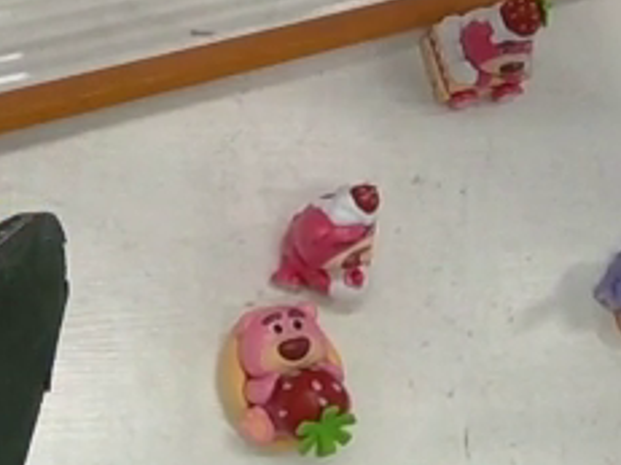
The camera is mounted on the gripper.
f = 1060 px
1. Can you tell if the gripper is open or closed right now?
I can't tell, because only one dark finger shows at the left edge.
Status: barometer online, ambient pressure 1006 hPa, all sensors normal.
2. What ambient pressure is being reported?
The reported ambient pressure is 1006 hPa.
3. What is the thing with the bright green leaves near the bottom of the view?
It's a small pink bear figurine holding a strawberry.
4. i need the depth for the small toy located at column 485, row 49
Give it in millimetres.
approx. 514 millimetres
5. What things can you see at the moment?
Three pink bear figurines, part of a purple object, an orange-brown strip, a dark gripper finger
